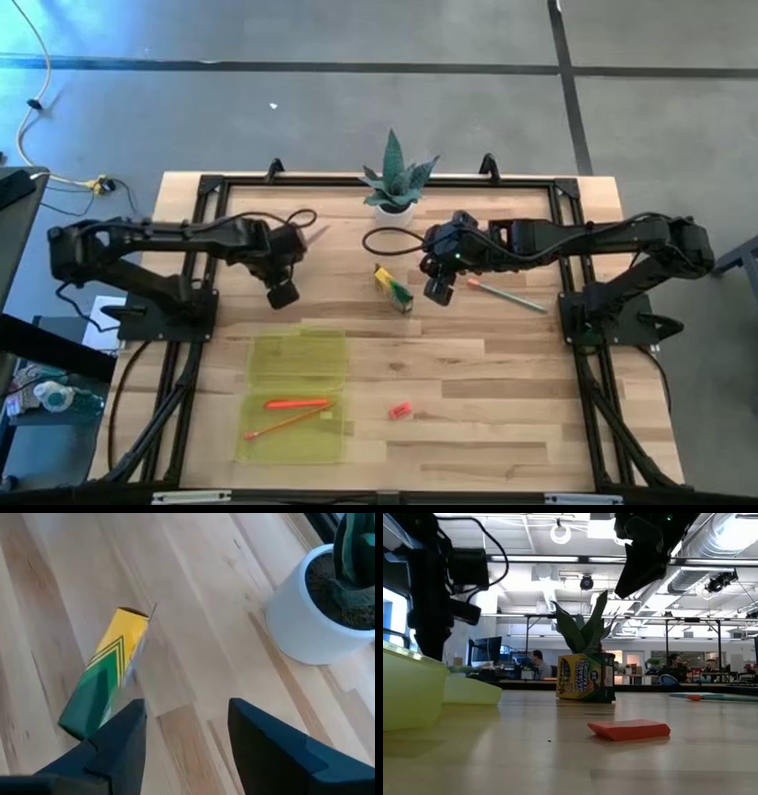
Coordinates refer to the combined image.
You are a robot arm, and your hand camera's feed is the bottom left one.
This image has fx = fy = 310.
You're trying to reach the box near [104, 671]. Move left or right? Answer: left
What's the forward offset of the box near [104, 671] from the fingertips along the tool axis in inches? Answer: 4.2in
